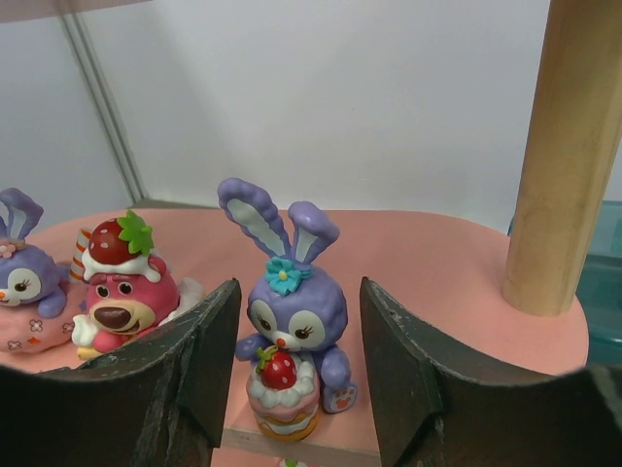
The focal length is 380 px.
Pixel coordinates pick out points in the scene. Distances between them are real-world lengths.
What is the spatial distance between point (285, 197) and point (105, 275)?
614 millimetres

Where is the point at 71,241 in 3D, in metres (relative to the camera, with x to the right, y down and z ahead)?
(-0.184, 0.004, 0.290)

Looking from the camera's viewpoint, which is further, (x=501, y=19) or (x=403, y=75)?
(x=403, y=75)

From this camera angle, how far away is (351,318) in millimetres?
187

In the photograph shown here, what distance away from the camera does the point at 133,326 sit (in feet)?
0.486

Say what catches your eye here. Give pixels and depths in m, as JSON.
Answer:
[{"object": "strawberry cake", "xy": [283, 397], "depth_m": 0.128}]

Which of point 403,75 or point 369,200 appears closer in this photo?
point 403,75

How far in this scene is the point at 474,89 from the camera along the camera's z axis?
51.6cm

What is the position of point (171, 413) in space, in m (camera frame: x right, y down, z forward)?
(-0.026, 0.033, 0.071)

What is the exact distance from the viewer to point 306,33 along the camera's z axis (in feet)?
1.875

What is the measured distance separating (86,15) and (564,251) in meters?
0.885

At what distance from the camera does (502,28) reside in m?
0.467

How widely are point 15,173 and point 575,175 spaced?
83.4cm

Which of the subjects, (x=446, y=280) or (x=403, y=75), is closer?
(x=446, y=280)

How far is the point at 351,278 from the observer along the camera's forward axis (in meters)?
0.213

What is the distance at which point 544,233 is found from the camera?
0.155m

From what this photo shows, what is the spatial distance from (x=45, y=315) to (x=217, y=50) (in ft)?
1.924

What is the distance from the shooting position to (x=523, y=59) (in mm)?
475
